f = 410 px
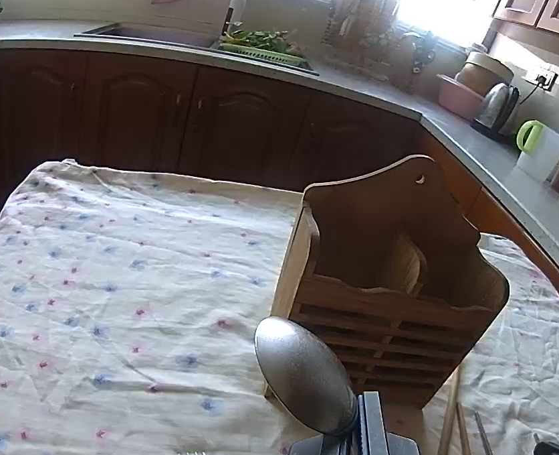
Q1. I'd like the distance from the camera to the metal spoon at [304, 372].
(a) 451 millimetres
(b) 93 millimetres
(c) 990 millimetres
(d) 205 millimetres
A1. b

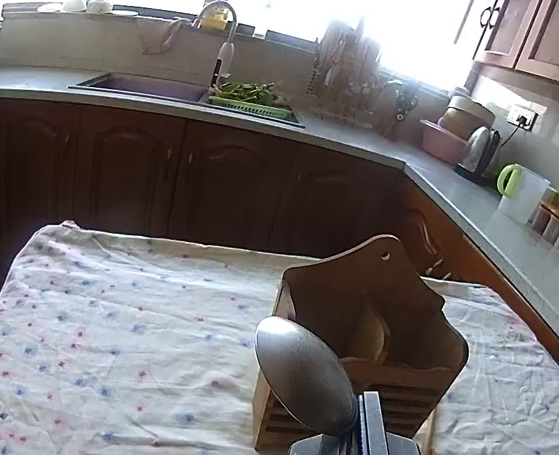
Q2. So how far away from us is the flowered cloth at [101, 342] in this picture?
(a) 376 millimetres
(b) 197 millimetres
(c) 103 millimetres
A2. a

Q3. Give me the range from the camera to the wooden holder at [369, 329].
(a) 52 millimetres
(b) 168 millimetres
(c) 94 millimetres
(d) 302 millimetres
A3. d

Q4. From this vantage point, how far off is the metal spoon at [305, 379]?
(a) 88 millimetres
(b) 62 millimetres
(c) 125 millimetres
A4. a

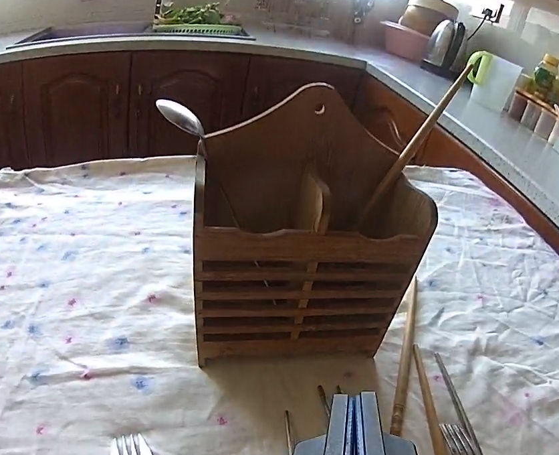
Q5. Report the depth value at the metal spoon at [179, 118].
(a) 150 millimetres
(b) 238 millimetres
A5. b

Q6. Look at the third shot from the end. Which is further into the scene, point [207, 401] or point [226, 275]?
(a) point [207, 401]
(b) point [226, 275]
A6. b

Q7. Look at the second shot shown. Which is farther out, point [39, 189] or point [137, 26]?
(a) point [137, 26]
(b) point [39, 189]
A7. a

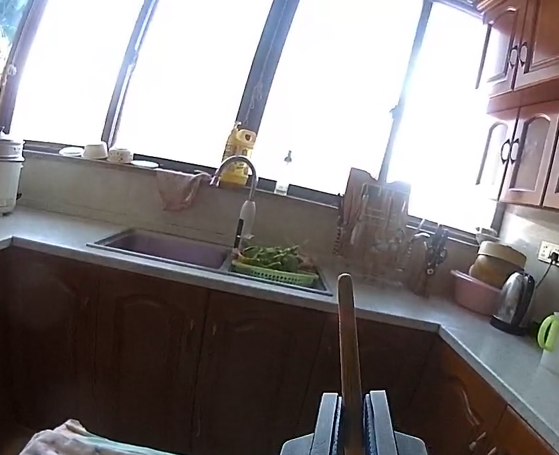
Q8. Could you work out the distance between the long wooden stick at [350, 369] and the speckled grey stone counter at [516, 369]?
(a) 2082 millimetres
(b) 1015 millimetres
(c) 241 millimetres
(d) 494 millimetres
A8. b

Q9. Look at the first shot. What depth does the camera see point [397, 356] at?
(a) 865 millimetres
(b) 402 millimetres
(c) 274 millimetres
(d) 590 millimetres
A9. c

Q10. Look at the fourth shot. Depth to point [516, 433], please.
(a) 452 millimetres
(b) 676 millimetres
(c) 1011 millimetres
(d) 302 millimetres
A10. b

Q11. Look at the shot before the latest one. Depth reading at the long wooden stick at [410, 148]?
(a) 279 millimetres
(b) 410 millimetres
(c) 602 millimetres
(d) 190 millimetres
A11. a

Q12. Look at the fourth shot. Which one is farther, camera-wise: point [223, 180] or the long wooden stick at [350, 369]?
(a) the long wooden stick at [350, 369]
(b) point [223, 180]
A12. b

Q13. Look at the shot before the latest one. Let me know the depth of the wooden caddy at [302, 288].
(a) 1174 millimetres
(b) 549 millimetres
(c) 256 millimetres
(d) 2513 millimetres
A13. c

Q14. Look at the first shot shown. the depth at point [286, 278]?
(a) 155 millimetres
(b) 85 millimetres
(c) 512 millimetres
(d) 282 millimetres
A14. d

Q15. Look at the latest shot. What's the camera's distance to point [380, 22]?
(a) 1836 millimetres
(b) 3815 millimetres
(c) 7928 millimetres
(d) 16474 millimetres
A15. a

